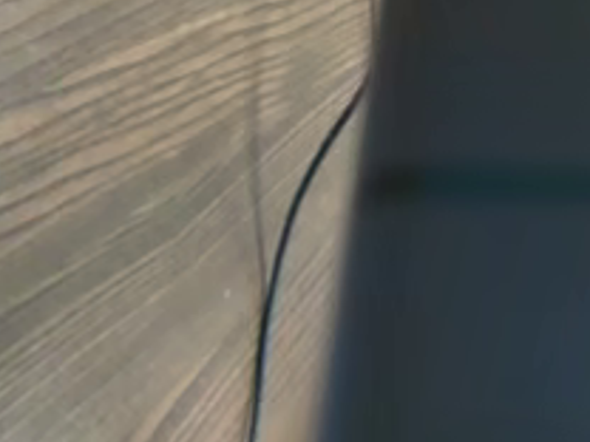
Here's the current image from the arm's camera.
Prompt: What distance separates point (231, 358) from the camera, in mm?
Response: about 495 millimetres

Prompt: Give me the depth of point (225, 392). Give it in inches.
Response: about 19.4 inches

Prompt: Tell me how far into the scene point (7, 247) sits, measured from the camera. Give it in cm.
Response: about 35.2 centimetres

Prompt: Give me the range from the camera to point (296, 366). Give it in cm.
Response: about 55.9 centimetres

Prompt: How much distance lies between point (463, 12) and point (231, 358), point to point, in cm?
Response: about 44.5 centimetres

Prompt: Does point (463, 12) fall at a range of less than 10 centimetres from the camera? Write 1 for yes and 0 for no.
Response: 1

